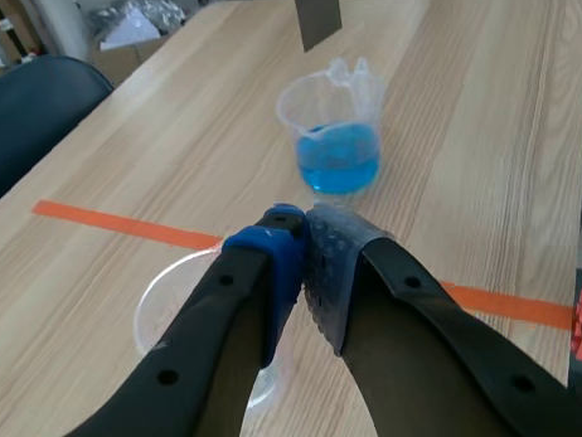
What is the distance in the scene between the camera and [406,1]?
0.754 meters

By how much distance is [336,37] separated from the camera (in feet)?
2.338

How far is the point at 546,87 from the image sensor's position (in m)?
0.538

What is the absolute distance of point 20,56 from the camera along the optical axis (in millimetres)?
1867

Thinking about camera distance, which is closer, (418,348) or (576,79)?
(418,348)

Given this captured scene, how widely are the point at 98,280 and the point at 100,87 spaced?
0.381 metres

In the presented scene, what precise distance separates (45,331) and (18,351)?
0.089ft

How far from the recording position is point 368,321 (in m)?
0.079

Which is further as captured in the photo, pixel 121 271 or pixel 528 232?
pixel 121 271

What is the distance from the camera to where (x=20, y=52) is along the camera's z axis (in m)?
1.848

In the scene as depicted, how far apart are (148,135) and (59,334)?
0.963ft

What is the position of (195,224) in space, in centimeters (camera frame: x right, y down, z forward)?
(-9.3, 0.6, 48.0)

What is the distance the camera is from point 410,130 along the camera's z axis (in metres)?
0.528

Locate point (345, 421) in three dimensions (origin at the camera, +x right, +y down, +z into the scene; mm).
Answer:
(35, 131, 317)

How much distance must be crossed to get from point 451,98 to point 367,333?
521 millimetres

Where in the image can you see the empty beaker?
(166, 316)

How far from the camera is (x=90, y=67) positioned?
2.349ft

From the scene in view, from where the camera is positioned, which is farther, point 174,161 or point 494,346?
point 174,161

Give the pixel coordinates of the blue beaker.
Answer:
[335,139]
